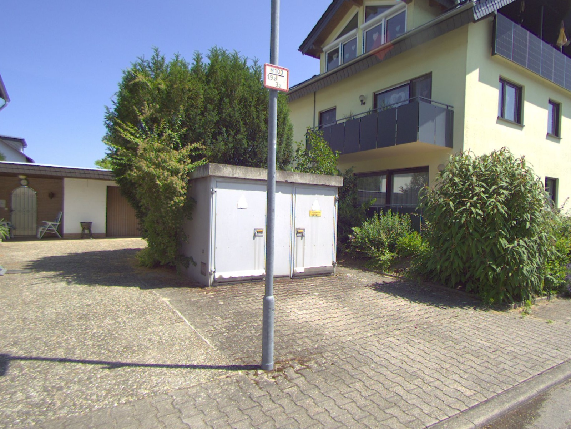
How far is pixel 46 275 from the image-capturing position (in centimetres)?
663

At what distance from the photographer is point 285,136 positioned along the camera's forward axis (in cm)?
975

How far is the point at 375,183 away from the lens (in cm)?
1314

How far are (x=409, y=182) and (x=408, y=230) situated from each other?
12.5 ft

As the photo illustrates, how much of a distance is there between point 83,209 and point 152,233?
30.1 feet

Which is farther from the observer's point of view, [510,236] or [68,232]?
[68,232]

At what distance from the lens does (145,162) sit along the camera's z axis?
6.49 metres

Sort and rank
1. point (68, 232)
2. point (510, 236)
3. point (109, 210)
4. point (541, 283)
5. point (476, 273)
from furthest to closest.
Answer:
point (109, 210), point (68, 232), point (541, 283), point (476, 273), point (510, 236)

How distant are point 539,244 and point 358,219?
4400 mm

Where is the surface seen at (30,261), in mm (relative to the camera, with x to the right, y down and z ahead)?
(-5944, 1052, 8134)

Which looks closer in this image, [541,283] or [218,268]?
[218,268]

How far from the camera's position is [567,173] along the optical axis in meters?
14.4

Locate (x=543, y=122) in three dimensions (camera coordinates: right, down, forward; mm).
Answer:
(9984, -3430, 13686)

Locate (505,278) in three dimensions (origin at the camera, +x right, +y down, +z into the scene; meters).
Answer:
(3.77, 1.05, 6.04)

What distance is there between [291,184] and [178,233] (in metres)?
2.41

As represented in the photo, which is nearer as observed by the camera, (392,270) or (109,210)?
(392,270)

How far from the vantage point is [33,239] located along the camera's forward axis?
12864 mm

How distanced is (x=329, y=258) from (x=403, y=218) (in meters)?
2.48

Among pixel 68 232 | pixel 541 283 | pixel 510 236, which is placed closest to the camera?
pixel 510 236

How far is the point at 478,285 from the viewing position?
6.16 metres

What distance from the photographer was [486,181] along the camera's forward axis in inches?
243

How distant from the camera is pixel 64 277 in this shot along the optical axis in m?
6.60

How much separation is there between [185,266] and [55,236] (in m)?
9.81
